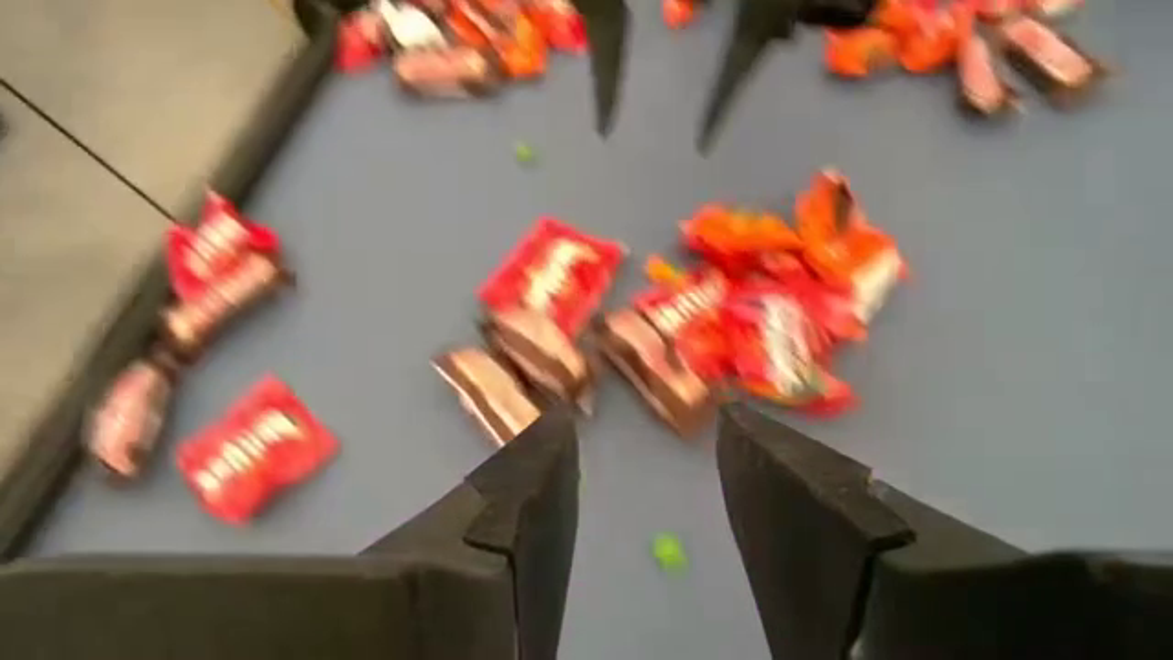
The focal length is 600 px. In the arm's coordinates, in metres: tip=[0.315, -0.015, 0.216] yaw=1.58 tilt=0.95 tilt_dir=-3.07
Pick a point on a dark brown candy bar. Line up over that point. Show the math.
Dark brown candy bar: at (495, 400)
Spot straight below the gripper: (655, 625)
Error right in the image ≈ -0.085 m
Error up in the image ≈ 0.116 m
Image right, in the arm's axes = (cos(yaw), sin(yaw)) = (cos(1.58), sin(1.58)) = (-0.009, 1.000)
Image up, in the arm's axes = (-sin(yaw), cos(yaw)) = (-1.000, -0.009)
Move = error right × image right + error up × image up = -0.085 × (-0.009, 1.000) + 0.116 × (-1.000, -0.009) = (-0.115, -0.086) m
Target = tip + move = (0.315, -0.015) + (-0.115, -0.086) = (0.200, -0.101) m
Length of the move = √((-0.115)² + (-0.086)²) = 0.144 m
Already lined up (within 0.02 m)? 0.144 ≥ 0.02, so no
